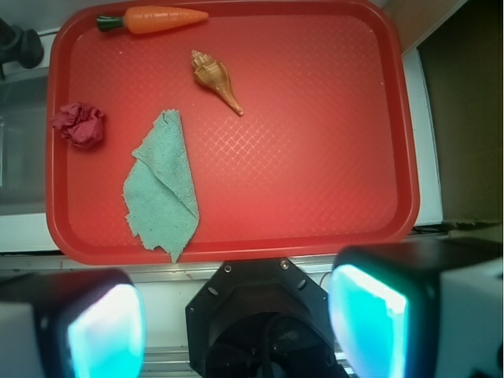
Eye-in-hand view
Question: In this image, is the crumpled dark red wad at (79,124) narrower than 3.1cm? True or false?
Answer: false

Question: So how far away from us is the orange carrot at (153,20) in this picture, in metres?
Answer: about 0.276m

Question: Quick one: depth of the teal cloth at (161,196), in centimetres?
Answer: about 27.7cm

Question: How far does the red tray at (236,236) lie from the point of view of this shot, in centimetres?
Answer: about 28.3cm

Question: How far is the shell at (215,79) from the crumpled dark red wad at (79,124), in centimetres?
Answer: about 14.7cm

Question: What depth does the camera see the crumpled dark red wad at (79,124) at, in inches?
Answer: about 10.1in

